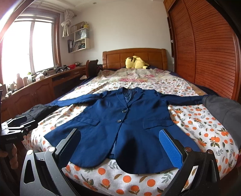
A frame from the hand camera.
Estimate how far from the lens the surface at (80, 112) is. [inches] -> 13.4 inches.
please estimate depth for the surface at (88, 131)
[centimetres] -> 22.8 centimetres.
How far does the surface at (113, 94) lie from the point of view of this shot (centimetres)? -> 43.1 centimetres.
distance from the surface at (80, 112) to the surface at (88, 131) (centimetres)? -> 13.8 centimetres.
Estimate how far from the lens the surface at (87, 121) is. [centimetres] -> 27.1 centimetres.
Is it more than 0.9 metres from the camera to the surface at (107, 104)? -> No.
